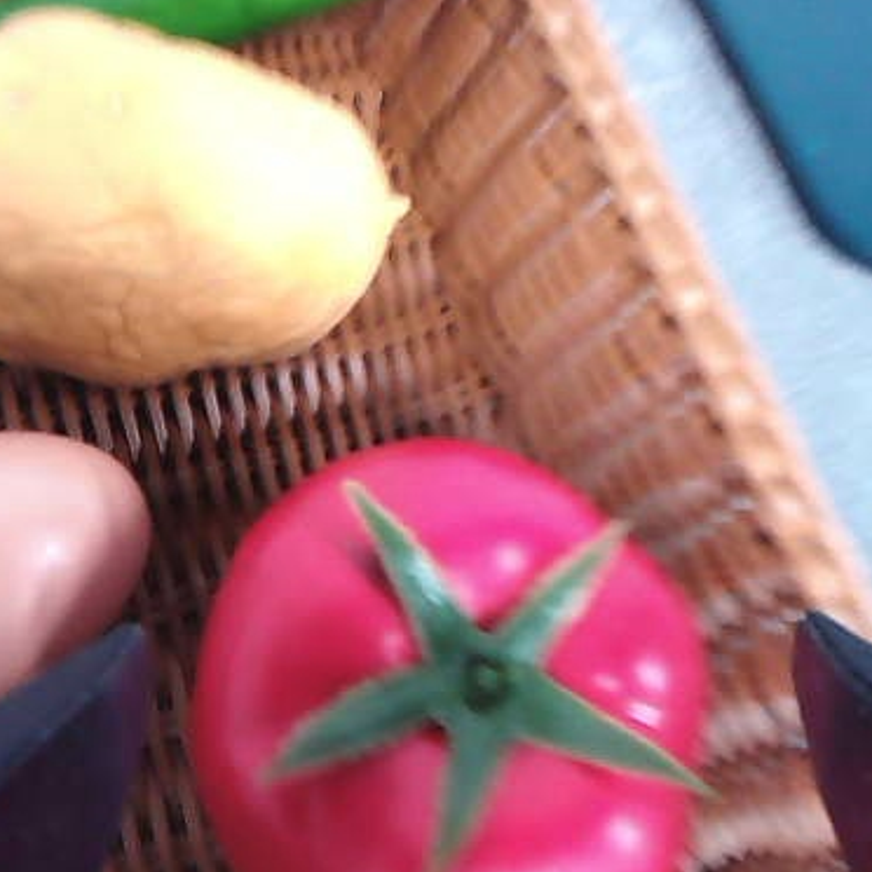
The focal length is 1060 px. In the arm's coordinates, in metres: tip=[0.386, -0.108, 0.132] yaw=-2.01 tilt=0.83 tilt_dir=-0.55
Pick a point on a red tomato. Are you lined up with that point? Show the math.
Red tomato: at (453, 697)
Spot straight below the gripper: (467, 685)
Offset right in the picture ≈ -0.002 m
Offset up in the picture ≈ -0.001 m
Picture right, in the arm's axes = (cos(yaw), sin(yaw)) = (cos(-2.01), sin(-2.01)) = (-0.425, -0.905)
Picture up, in the arm's axes = (-sin(yaw), cos(yaw)) = (0.905, -0.425)
Move = offset right · picture right + offset up · picture up = -0.002 · (-0.425, -0.905) + (-0.001) · (0.905, -0.425) = (0.000, 0.002) m
New position = tip + move = (0.386, -0.108) + (0.000, 0.002) = (0.386, -0.106) m
Length of the move = √(0.000² + 0.002²) = 0.002 m
Lined up (within 0.02 m)? 0.002 < 0.02, so yes
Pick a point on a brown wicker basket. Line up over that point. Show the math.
Brown wicker basket: at (610, 275)
Spot straight below the gripper: (467, 685)
Offset right in the picture ≈ 0.030 m
Offset up in the picture ≈ 0.082 m
Picture right, in the arm's axes = (cos(yaw), sin(yaw)) = (cos(-2.01), sin(-2.01)) = (-0.425, -0.905)
Picture up, in the arm's axes = (-sin(yaw), cos(yaw)) = (0.905, -0.425)
Move = offset right · picture right + offset up · picture up = 0.030 · (-0.425, -0.905) + 0.082 · (0.905, -0.425) = (0.061, -0.062) m
New position = tip + move = (0.386, -0.108) + (0.061, -0.062) = (0.447, -0.170) m
Length of the move = √(0.061² + (-0.062)²) = 0.087 m
Lined up before the move (within 0.02 m)? 0.087 ≥ 0.02, so no
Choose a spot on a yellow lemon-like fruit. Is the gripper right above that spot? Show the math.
Yellow lemon-like fruit: at (106, 193)
Spot straight below the gripper: (467, 685)
Offset right in the picture ≈ -0.059 m
Offset up in the picture ≈ 0.082 m
Picture right, in the arm's axes = (cos(yaw), sin(yaw)) = (cos(-2.01), sin(-2.01)) = (-0.425, -0.905)
Picture up, in the arm's axes = (-sin(yaw), cos(yaw)) = (0.905, -0.425)
Move = offset right · picture right + offset up · picture up = -0.059 · (-0.425, -0.905) + 0.082 · (0.905, -0.425) = (0.099, 0.019) m
New position = tip + move = (0.386, -0.108) + (0.099, 0.019) = (0.485, -0.089) m
Length of the move = √(0.099² + 0.019²) = 0.101 m
Lined up (within 0.02 m)? 0.101 ≥ 0.02, so no
